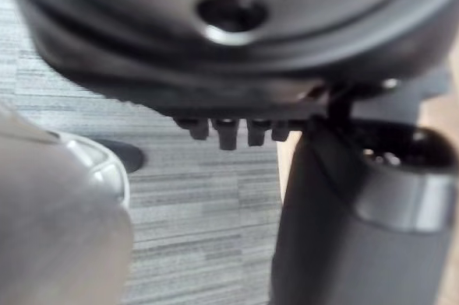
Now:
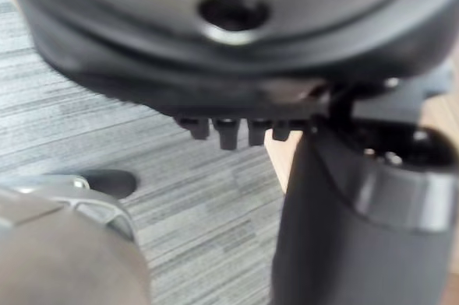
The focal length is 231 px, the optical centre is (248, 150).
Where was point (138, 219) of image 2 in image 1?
[134, 196]
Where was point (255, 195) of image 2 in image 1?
[254, 212]
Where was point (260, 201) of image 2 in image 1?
[257, 219]
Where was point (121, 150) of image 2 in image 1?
[141, 125]
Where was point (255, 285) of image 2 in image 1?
[225, 304]
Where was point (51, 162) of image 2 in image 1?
[73, 115]
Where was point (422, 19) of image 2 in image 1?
moved
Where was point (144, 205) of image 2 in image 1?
[144, 186]
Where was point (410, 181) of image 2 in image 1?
moved
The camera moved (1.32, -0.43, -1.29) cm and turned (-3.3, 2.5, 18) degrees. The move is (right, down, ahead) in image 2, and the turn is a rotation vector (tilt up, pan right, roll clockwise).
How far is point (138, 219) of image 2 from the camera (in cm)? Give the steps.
In image 1: (134, 196)
Lens distortion: small
With the camera's turn undone = (134, 196) rotated by (3.3, -2.5, -18) degrees = (141, 218)
Disparity in x = 141 - 138 = 3 px, too small to triangulate
Depth ≈ 53.1 cm
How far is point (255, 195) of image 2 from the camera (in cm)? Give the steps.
In image 1: (254, 212)
Lens distortion: small
With the camera's turn undone = (254, 212) rotated by (3.3, -2.5, -18) degrees = (261, 195)
Disparity in x = 261 - 255 = 6 px, too small to triangulate
Depth ≈ 63.4 cm
